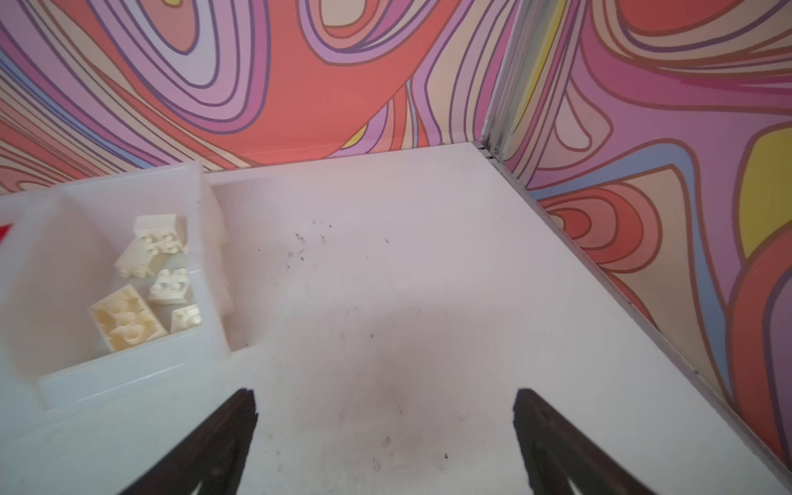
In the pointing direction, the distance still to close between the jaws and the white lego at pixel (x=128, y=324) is 5in.
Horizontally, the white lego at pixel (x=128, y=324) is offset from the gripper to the left.
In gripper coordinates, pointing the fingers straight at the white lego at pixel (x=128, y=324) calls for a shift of 8in left and 3in down.
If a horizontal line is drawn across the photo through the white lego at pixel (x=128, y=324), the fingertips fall below it.
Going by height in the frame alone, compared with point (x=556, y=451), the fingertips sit higher.
